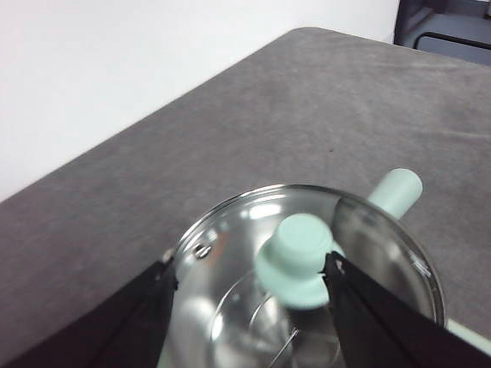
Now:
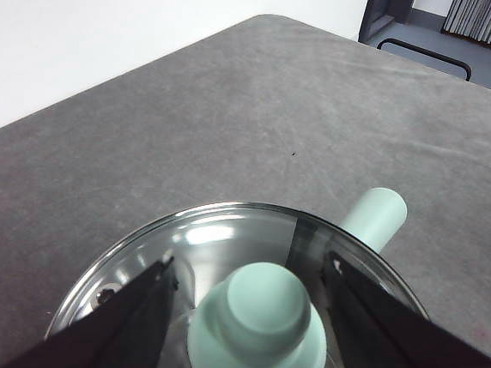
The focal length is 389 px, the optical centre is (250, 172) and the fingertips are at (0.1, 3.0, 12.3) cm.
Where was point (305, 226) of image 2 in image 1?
[335, 200]
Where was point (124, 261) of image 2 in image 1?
[213, 224]
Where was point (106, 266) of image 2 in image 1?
[201, 226]
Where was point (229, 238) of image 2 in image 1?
[280, 212]
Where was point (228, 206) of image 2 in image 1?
[277, 190]
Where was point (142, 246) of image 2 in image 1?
[224, 215]
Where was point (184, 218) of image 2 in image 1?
[248, 197]
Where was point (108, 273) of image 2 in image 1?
[203, 230]
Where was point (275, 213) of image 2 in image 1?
[312, 191]
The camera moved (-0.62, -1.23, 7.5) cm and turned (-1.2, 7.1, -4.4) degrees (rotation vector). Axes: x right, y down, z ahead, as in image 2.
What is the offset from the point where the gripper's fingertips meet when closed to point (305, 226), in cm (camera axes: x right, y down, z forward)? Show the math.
Match in image 1: (335, 200)
Lens distortion: small
With the camera's turn undone = (335, 200) rotated by (1.2, -7.1, 4.4) degrees = (284, 196)
Shift in y = 196 − 226 = -30 px
Pixels from centre = 196 − 172 = 24 px
Depth = (focal length × move down − pixels from centre × move ahead) ÷ shift = (389 × (-1.23) − 24 × 7.5) ÷ (-30) = (-478.47 − 180) ÷ (-30) = -658.47 ÷ (-30) = 21.9 cm
Right of the camera = (x − centre x) × depth ÷ focal length = (305 − 250) × 21.9 ÷ 389 = 3.1 cm
Down from the camera = (y − centre y) × depth ÷ focal length = (226 − 172) × 21.9 ÷ 389 = 3.0 cm
From the fingertips = (right, down, depth) − fingertips = (3.1, 3.0, 21.9) − (0.1, 3.0, 12.3) = (3.0, 0.0, 9.6) cm
Between the fingers? no
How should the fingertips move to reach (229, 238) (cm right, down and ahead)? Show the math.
Match in image 1: (280, 212)
Lens distortion: small
With the camera's turn undone = (280, 212) rotated by (1.2, -7.1, 4.4) degrees = (229, 204)
Shift in y = 204 − 238 = -34 px
Pixels from centre = 204 − 172 = 32 px
Depth = (focal length × move down − pixels from centre × move ahead) ÷ shift = (389 × (-1.23) − 32 × 7.5) ÷ (-34) = (-478.47 − 240) ÷ (-34) = -718.47 ÷ (-34) = 21.1 cm
Right of the camera = (x − centre x) × depth ÷ focal length = (229 − 250) × 21.1 ÷ 389 = -1.1 cm
Down from the camera = (y − centre y) × depth ÷ focal length = (238 − 172) × 21.1 ÷ 389 = 3.6 cm
From the fingertips = (right, down, depth) − fingertips = (-1.1, 3.6, 21.1) − (0.1, 3.0, 12.3) = (-1.2, 0.6, 8.8) cm
Between the fingers? no
